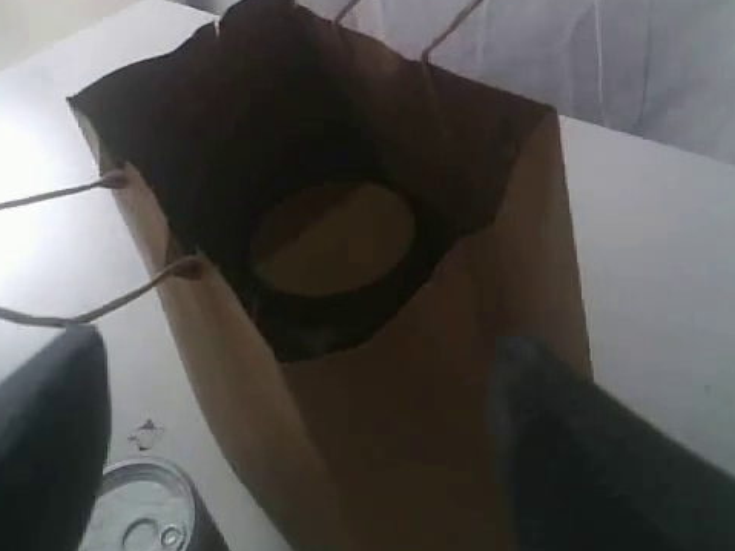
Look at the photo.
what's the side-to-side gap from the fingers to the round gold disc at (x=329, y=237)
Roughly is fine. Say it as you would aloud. Right by two centimetres
